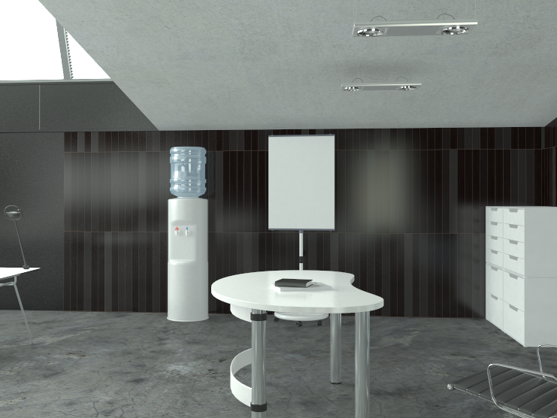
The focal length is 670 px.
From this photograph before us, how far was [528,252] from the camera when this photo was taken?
5.67 metres

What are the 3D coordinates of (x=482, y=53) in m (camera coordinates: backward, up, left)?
(-4.92, 1.14, -1.49)

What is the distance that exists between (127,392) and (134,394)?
0.06m

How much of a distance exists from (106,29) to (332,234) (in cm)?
347

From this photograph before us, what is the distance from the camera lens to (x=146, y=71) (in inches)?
210

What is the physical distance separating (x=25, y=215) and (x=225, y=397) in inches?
162

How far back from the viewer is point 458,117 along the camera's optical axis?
21.7 feet

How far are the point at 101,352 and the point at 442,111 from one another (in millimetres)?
3803

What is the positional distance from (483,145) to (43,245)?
486cm

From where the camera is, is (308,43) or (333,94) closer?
(308,43)

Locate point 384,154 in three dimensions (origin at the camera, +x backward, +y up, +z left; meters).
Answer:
(-7.05, 0.57, -1.11)

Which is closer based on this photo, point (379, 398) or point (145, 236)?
point (379, 398)

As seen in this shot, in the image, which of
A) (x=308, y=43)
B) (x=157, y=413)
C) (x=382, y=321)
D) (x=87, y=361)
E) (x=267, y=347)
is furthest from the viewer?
(x=382, y=321)

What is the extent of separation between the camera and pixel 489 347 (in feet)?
18.7

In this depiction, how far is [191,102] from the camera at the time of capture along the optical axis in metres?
6.16

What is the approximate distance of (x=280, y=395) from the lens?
14.0 feet

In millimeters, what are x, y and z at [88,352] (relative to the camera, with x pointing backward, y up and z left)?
(-5385, -1165, 1547)

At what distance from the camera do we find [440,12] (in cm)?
424

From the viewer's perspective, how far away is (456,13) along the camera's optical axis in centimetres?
426

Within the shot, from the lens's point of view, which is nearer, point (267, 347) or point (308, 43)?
point (308, 43)

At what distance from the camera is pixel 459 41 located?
471 cm

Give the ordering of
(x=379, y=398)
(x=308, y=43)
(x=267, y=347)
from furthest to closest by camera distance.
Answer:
(x=267, y=347) → (x=308, y=43) → (x=379, y=398)

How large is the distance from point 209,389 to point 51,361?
145 cm
